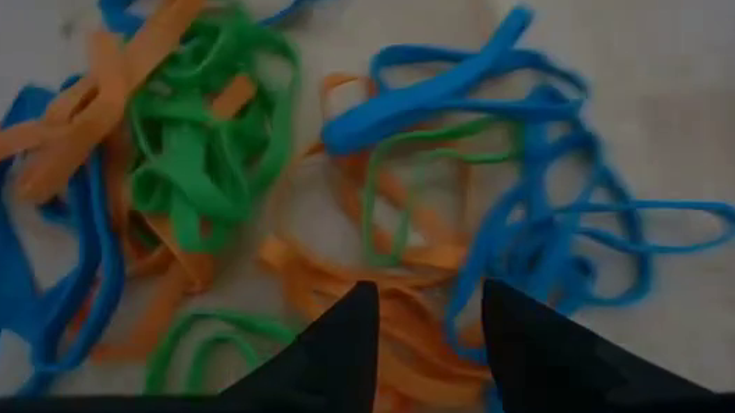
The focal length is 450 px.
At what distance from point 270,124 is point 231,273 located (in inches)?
1.79

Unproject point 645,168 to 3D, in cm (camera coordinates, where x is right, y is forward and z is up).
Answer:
(9.4, 14.7, 1.3)

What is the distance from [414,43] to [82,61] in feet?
0.35

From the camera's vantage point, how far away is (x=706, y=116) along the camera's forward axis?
0.15 meters

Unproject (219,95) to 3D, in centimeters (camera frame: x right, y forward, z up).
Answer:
(-4.3, 13.4, 3.2)

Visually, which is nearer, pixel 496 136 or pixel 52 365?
pixel 52 365

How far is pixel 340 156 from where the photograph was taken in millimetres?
141

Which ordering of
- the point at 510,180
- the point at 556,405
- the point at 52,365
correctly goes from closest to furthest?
1. the point at 556,405
2. the point at 52,365
3. the point at 510,180

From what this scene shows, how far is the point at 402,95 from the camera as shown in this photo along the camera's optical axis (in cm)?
13.3

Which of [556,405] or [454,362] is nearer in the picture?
[556,405]

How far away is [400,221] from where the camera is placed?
136 millimetres

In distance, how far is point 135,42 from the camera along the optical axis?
0.432 ft

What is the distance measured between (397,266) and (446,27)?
8.8cm

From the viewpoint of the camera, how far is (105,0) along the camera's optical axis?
15.3cm

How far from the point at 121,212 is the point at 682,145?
0.18 m

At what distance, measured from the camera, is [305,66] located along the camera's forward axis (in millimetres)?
153

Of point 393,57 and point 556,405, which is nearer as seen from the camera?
point 556,405

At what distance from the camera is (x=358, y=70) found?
0.15 m

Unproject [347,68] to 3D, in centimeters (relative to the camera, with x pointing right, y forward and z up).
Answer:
(-0.6, 15.3, 4.6)

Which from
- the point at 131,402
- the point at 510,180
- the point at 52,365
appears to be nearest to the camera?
the point at 131,402

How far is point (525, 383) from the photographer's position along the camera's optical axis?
0.254 feet

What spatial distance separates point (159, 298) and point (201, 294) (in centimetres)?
1.1

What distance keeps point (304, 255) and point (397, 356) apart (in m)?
0.04
